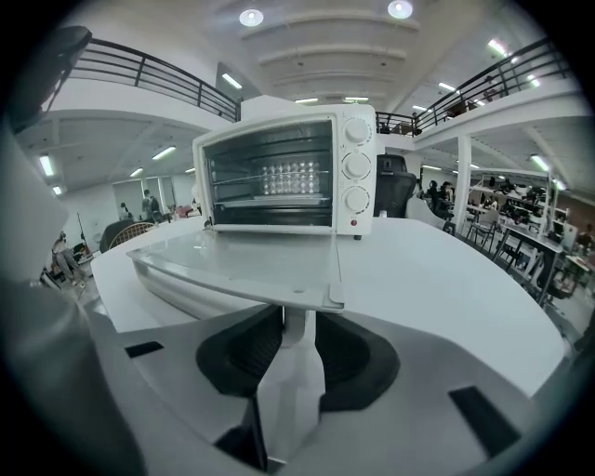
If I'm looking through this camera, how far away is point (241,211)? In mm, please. 370mm
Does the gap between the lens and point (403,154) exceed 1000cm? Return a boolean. false
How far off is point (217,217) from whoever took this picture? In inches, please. 14.4in
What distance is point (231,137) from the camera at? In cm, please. 27.0cm
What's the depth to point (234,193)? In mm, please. 442mm
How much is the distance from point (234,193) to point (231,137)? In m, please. 0.203m
